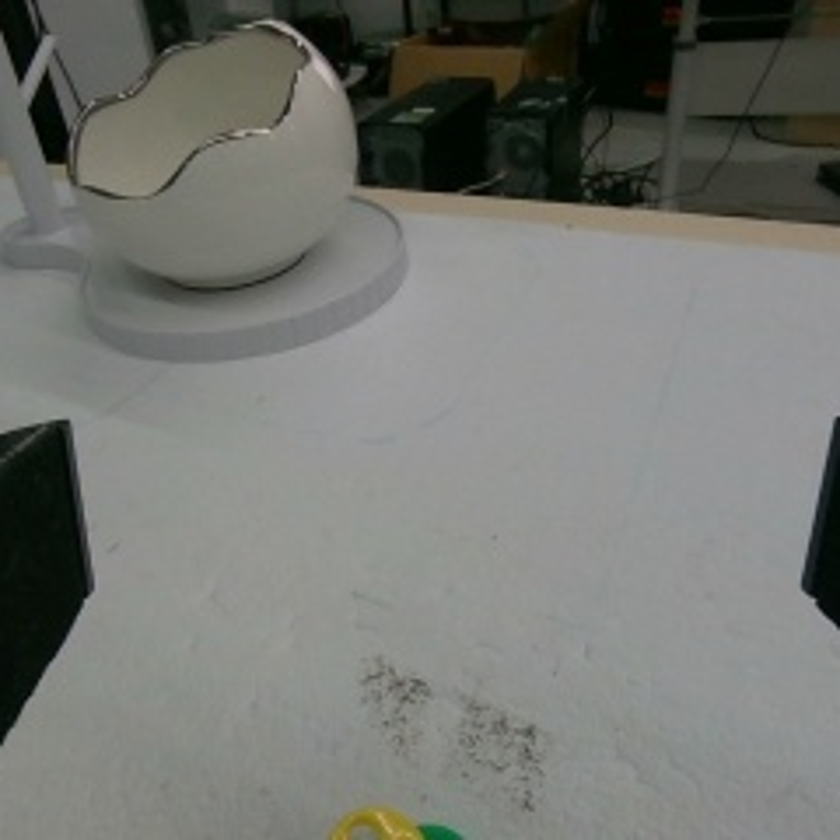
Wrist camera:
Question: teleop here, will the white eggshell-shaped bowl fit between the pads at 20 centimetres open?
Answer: yes

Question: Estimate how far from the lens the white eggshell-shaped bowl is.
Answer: ~29.6 centimetres

